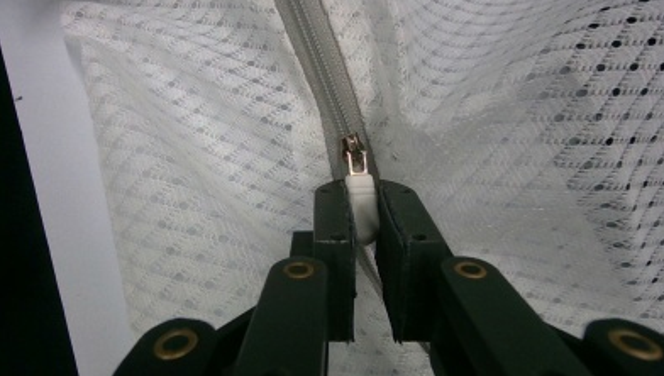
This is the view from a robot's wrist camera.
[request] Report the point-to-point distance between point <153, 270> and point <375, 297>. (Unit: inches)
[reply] 2.6
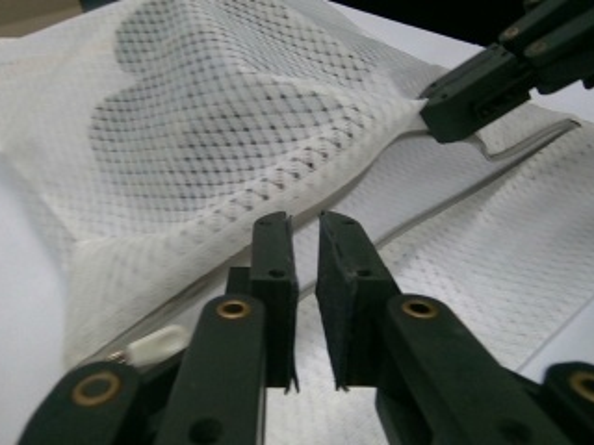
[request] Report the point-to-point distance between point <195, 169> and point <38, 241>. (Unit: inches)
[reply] 4.6
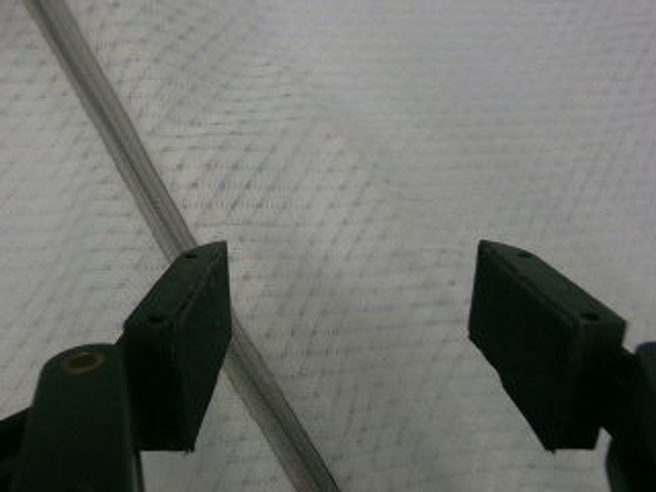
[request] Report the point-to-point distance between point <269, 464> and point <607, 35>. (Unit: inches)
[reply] 8.1
